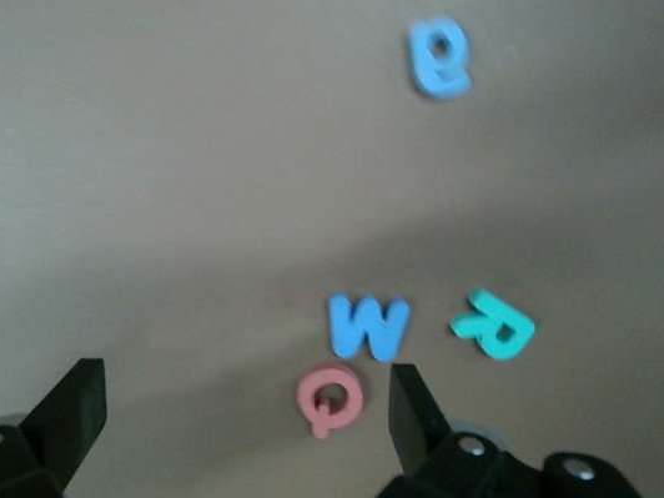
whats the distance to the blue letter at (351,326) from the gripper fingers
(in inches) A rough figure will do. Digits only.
3
